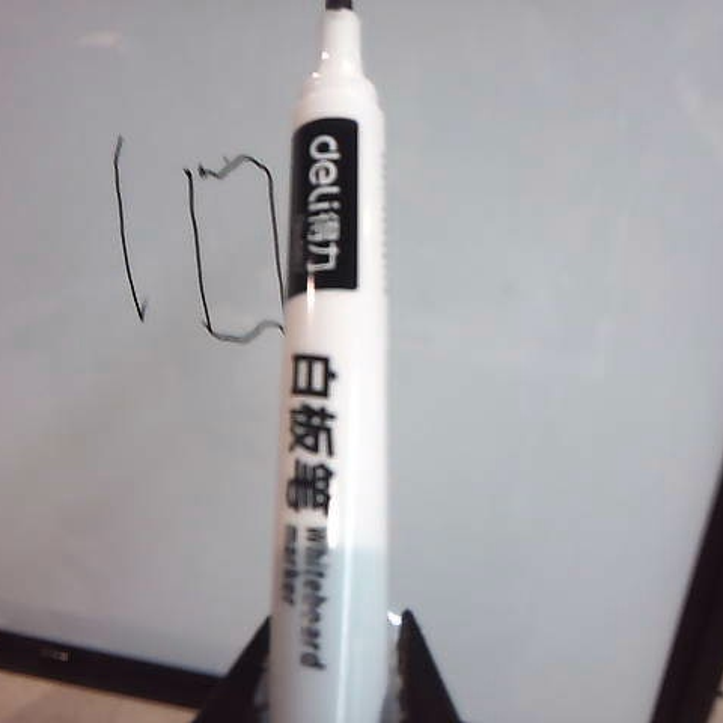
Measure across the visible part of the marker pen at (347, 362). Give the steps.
True size: about 1.4 cm
Opposite edges: (287, 360), (387, 364)
Apparent size = sqrt((387 - 287)^2 + (364 - 360)^2) = 100 px
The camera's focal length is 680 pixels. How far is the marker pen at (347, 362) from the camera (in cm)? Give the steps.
Depth = focal length * true size / apparent size = 680 * 1.4 / 100 = 9.5 cm
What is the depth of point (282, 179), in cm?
40.2
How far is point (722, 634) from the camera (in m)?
0.47
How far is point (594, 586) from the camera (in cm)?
49.1
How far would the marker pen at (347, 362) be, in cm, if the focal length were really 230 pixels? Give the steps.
Depth = focal length * true size / apparent size = 230 * 1.4 / 100 = 3.2 cm
